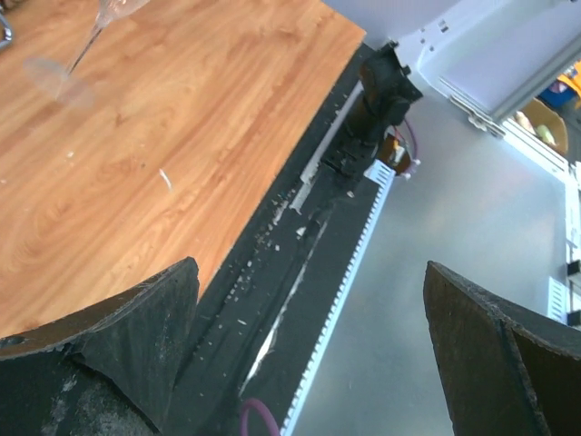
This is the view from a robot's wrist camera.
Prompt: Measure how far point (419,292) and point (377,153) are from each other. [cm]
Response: 23.8

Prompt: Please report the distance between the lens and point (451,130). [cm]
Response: 75.9

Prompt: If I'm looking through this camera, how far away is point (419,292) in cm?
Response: 54.8

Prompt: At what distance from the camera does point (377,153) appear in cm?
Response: 64.8

